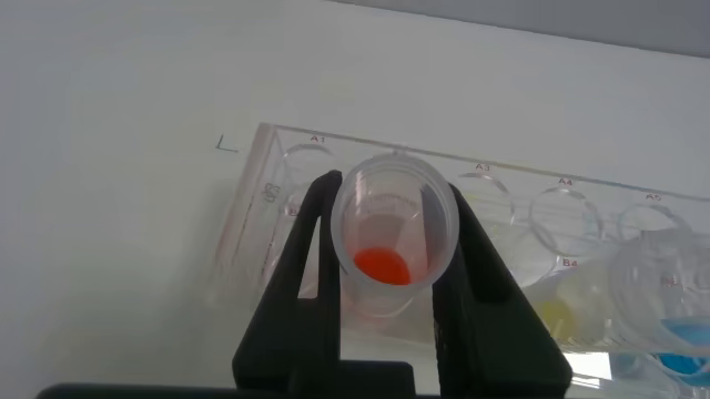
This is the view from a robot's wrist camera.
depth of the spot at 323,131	9.8 in.
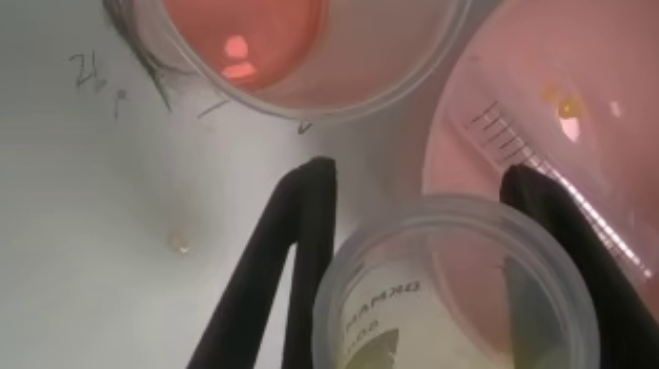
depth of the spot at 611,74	10.9 in.
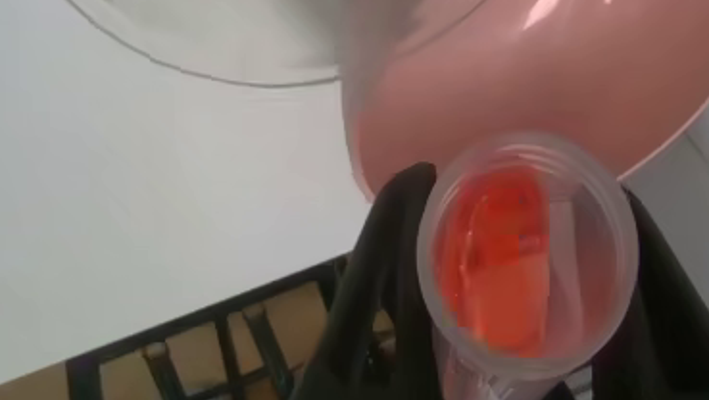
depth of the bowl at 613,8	9.4 in.
